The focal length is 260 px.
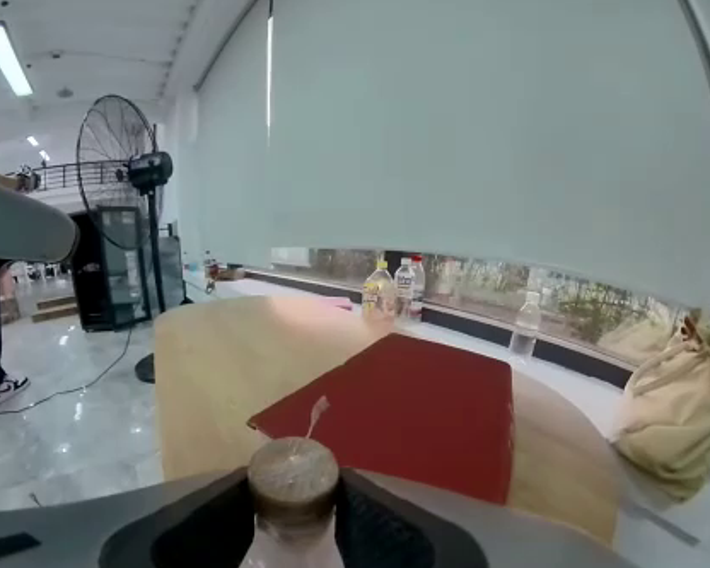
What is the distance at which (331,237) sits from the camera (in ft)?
3.70

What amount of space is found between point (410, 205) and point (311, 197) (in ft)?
1.72

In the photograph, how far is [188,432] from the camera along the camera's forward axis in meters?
0.18

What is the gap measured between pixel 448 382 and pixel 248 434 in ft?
0.69

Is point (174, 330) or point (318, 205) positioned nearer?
point (174, 330)

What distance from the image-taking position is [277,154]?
1362mm

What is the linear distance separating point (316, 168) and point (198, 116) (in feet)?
7.70

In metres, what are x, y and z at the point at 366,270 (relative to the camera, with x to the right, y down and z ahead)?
(0.053, -0.065, 1.247)

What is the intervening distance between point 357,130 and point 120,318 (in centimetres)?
224.8

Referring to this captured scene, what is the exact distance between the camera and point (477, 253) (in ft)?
2.40

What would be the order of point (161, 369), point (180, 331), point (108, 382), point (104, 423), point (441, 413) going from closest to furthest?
point (441, 413), point (161, 369), point (180, 331), point (104, 423), point (108, 382)

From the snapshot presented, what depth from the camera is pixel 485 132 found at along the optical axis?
67.7 cm

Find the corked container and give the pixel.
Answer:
(289,565)

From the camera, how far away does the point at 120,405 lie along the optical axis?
2.523 feet

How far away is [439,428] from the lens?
182mm

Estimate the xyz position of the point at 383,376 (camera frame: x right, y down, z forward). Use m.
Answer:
(0.031, 0.094, 0.258)

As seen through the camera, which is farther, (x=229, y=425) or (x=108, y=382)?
(x=108, y=382)

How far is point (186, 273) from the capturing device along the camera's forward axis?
2554 mm
